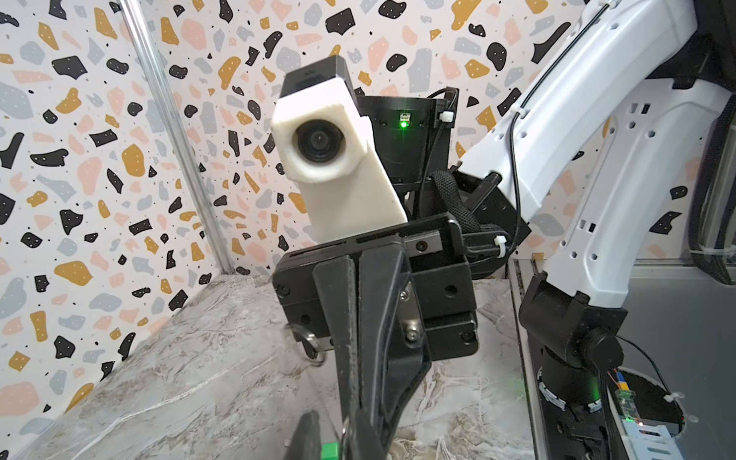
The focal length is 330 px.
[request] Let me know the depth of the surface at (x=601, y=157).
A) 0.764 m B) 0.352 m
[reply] B) 0.352 m
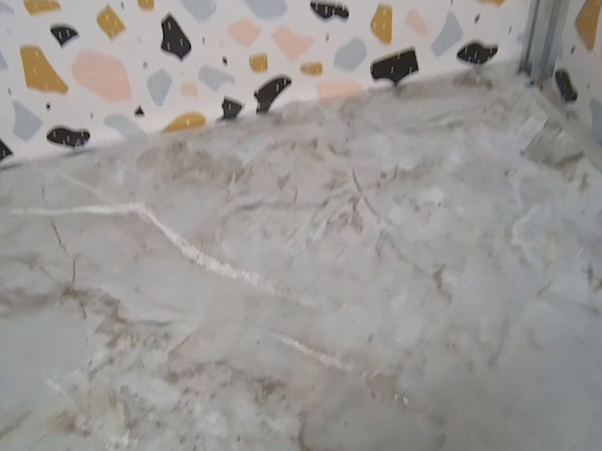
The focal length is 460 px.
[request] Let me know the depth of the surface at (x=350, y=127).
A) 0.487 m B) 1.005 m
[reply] A) 0.487 m
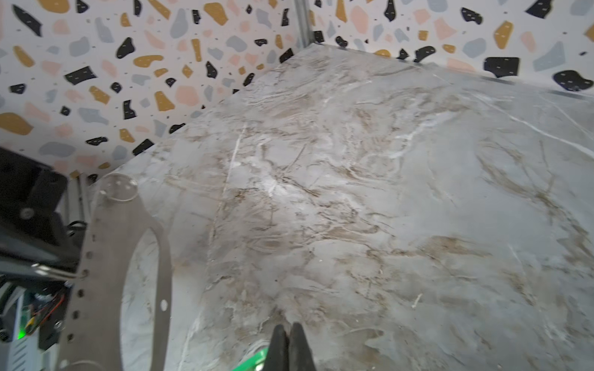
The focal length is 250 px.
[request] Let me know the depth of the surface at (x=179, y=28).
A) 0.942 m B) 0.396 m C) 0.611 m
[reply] C) 0.611 m
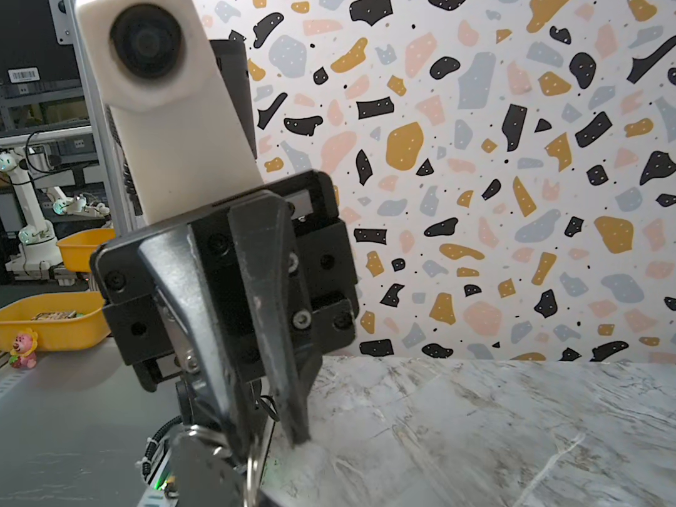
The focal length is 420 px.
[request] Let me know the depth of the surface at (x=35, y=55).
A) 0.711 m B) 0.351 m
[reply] A) 0.711 m
